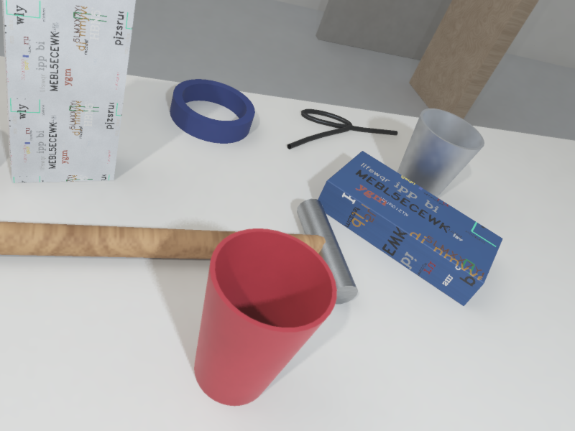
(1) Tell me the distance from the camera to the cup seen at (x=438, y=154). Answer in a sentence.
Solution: The camera is 55.7 centimetres from the cup seen at (x=438, y=154).
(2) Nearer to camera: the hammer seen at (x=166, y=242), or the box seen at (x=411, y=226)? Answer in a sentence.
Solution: The hammer is nearer the lens.
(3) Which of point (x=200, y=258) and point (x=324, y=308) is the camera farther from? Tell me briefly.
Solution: Point (x=200, y=258), by depth.
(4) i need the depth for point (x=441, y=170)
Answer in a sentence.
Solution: Its depth is about 57.0 centimetres.
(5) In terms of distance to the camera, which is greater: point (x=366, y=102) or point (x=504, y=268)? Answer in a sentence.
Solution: The more distant is point (x=366, y=102).
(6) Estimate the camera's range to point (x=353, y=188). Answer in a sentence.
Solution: I'd say 52.6 centimetres.
